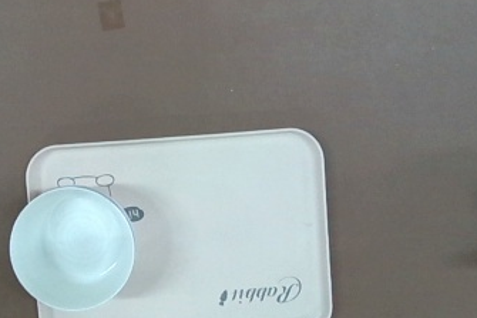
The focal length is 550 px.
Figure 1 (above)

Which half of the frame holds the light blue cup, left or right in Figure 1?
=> left
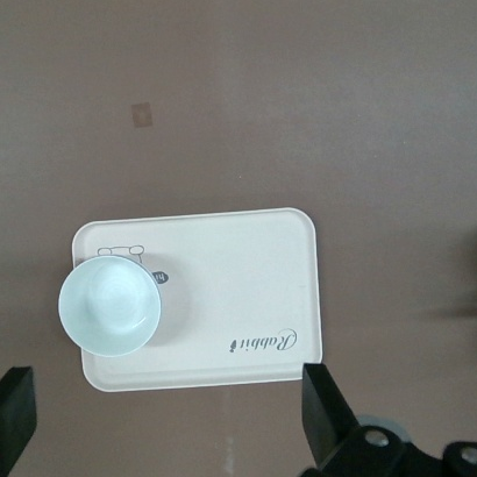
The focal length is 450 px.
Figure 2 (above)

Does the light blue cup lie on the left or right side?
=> left
